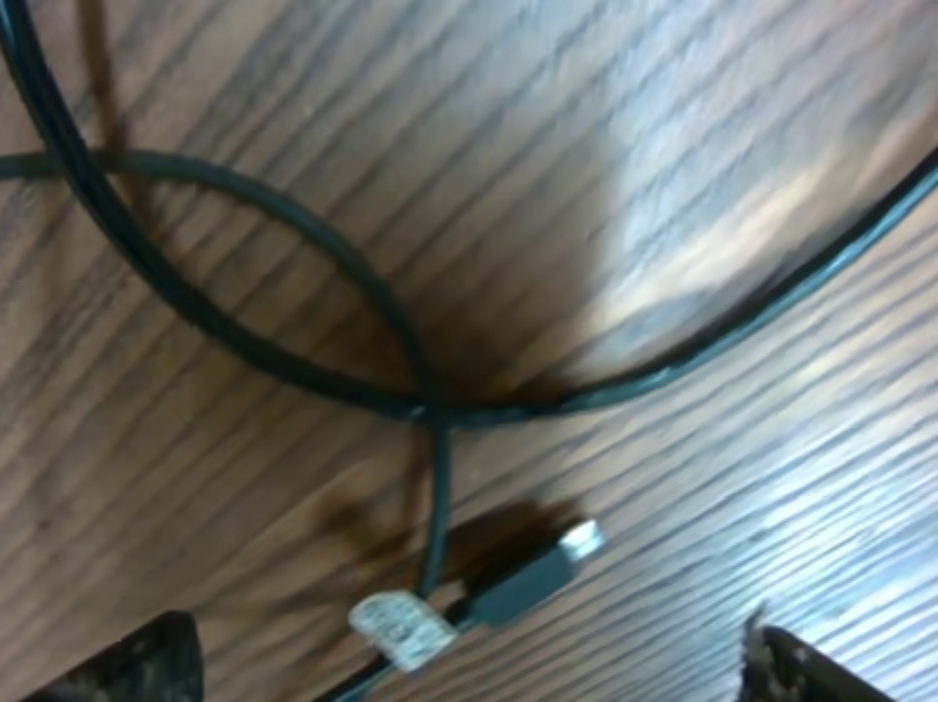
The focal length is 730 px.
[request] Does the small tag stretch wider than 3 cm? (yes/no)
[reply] No
